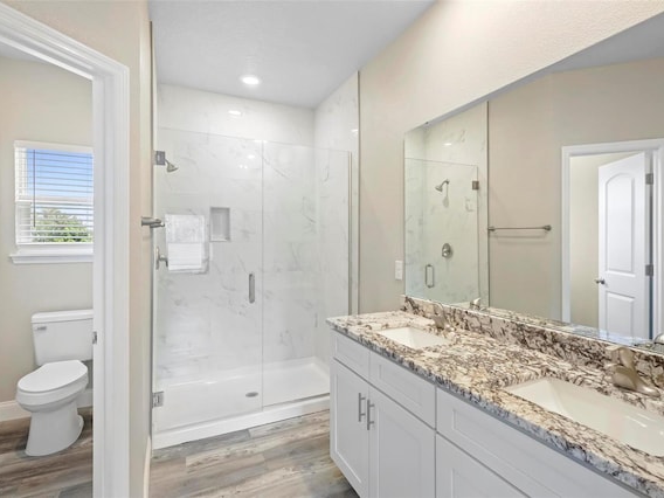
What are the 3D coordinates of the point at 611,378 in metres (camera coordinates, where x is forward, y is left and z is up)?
(1.04, -0.86, -0.40)

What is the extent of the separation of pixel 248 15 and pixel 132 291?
1.69 metres

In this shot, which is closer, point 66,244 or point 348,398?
point 348,398

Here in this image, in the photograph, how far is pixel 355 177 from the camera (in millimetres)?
2816

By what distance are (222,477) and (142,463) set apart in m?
0.44

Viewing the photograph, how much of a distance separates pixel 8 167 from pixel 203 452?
7.70ft

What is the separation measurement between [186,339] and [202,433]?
0.92 meters

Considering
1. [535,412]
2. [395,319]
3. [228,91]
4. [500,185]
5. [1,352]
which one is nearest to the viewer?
[535,412]

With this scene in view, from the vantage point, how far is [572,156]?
128 cm

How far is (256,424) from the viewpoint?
2.51 m

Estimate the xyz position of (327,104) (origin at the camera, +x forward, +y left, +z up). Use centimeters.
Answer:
(329, 3, 135)

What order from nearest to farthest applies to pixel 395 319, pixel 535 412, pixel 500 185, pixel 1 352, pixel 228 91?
pixel 535 412
pixel 500 185
pixel 395 319
pixel 1 352
pixel 228 91

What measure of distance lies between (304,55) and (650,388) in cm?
261

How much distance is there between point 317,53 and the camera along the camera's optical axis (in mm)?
2484

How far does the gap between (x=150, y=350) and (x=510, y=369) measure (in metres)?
2.19

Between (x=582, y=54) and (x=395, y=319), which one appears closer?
(x=582, y=54)

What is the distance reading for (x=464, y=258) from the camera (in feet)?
5.91

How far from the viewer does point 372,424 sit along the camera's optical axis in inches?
59.9

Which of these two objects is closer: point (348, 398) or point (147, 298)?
point (348, 398)

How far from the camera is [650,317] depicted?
1067 millimetres

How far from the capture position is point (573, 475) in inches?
28.5

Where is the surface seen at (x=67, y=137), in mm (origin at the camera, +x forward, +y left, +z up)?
(2702, 1959, 829)

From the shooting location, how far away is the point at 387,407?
1.41 m
